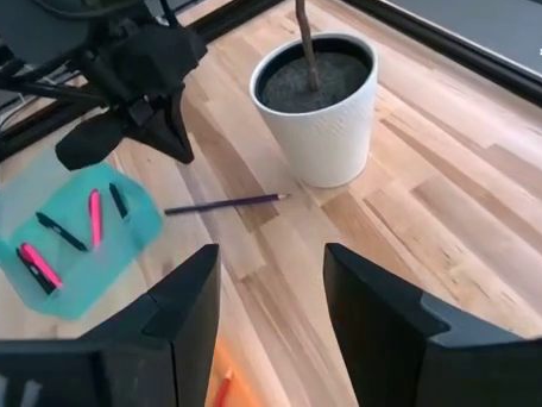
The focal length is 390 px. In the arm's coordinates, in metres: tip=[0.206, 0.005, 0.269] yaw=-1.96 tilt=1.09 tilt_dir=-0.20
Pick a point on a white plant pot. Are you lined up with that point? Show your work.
White plant pot: pixel (319, 98)
Going straight down, the gripper lands: below the picture
Gap right in the picture ~ 0.017 m
Gap up in the picture ~ 0.277 m
Picture right, in the arm's axes = (cos(yaw), sin(yaw)) = (cos(-1.96), sin(-1.96)) = (-0.379, -0.925)
Picture up, in the arm's axes = (-sin(yaw), cos(yaw)) = (0.925, -0.379)
Move = gap right * picture right + gap up * picture up = 0.017 * (-0.379, -0.925) + 0.277 * (0.925, -0.379) = (0.250, -0.121) m
Target = tip + move = (0.206, 0.005) + (0.250, -0.121) = (0.456, -0.116) m
Length of the move = sqrt(0.250**2 + (-0.121)**2) = 0.278 m
Lined up (within 0.02 m)? 0.278 >= 0.02, so no
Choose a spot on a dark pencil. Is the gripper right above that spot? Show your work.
Dark pencil: pixel (227, 202)
Going straight down, the gripper lands: below the picture
Gap right in the picture ~ -0.128 m
Gap up in the picture ~ 0.260 m
Picture right, in the arm's axes = (cos(yaw), sin(yaw)) = (cos(-1.96), sin(-1.96)) = (-0.379, -0.925)
Picture up, in the arm's axes = (-sin(yaw), cos(yaw)) = (0.925, -0.379)
Move = gap right * picture right + gap up * picture up = -0.128 * (-0.379, -0.925) + 0.260 * (0.925, -0.379) = (0.289, 0.020) m
Target = tip + move = (0.206, 0.005) + (0.289, 0.020) = (0.495, 0.025) m
Length of the move = sqrt(0.289**2 + 0.020**2) = 0.290 m
Lined up (within 0.02 m)? 0.290 >= 0.02, so no
